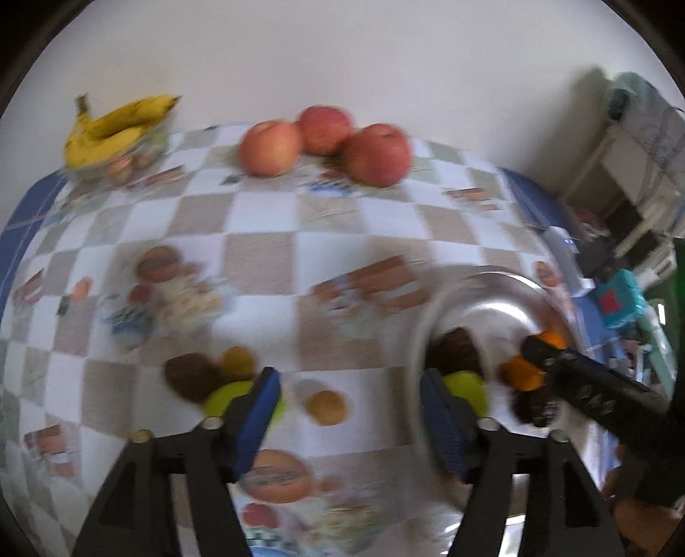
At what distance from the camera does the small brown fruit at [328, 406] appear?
around 6.1 inches

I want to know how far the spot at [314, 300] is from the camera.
around 8.2 inches

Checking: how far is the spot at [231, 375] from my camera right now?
around 6.1 inches

